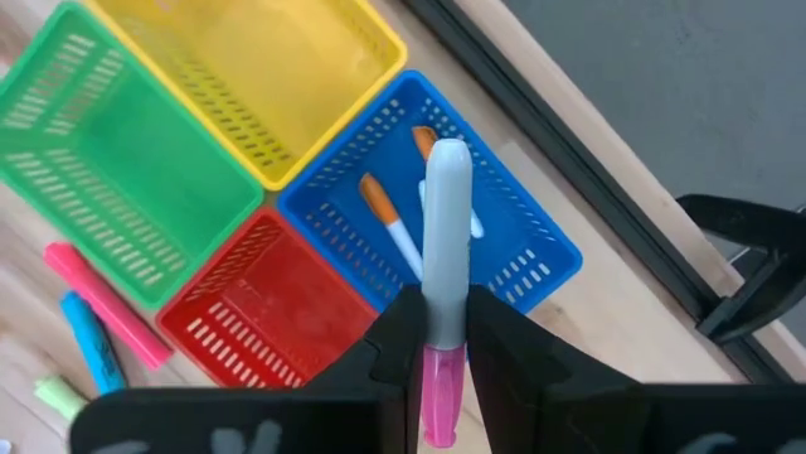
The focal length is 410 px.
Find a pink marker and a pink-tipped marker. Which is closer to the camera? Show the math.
Pink marker: pixel (66, 260), depth ~ 30.1 cm
Pink-tipped marker: pixel (448, 168), depth ~ 9.1 cm
Depths: 9.1 < 30.1
Answer: pink-tipped marker
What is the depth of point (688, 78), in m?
1.04
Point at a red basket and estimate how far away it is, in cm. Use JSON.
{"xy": [267, 315], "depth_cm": 31.6}
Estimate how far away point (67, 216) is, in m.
0.26
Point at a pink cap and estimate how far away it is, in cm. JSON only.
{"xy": [443, 361], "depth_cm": 10.2}
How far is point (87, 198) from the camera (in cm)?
27.5
